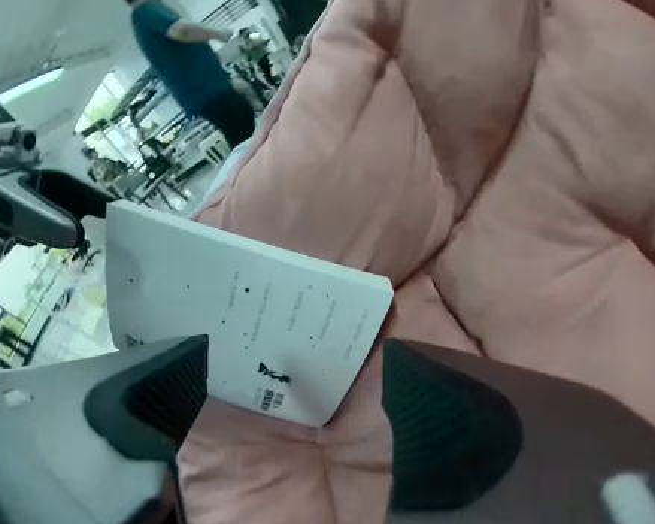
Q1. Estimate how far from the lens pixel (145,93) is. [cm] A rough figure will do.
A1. 219 centimeters or so.

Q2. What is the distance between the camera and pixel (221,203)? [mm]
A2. Maybe 200 millimeters.

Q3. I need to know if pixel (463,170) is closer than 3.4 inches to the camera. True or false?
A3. False.

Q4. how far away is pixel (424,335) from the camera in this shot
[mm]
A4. Approximately 203 millimeters.

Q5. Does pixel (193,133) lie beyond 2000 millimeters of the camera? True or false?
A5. True.

